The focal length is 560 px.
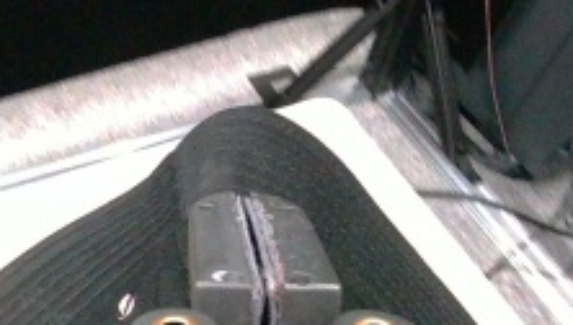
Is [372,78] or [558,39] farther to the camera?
[372,78]

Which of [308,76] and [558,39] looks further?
[308,76]

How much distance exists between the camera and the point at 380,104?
162.3cm

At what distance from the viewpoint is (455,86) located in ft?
5.021

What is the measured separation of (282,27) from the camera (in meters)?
1.589

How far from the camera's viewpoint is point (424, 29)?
1.458m

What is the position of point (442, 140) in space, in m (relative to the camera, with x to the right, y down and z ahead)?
(0.389, -0.053, 1.536)

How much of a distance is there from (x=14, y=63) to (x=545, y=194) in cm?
128.9

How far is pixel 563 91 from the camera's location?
4.276 ft

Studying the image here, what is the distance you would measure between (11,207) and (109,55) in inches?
35.22

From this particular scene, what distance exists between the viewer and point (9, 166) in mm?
1146

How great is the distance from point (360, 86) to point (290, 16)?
290 millimetres

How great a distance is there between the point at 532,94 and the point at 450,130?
21.6cm

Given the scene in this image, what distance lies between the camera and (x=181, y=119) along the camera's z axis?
4.419ft

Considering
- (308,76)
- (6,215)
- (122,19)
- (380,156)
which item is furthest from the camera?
(308,76)

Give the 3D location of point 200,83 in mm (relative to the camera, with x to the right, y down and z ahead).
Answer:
(-222, -199, 1421)

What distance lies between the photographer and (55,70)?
1217 millimetres

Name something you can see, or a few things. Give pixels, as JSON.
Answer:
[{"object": "stitched brim", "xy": [52, 300]}]
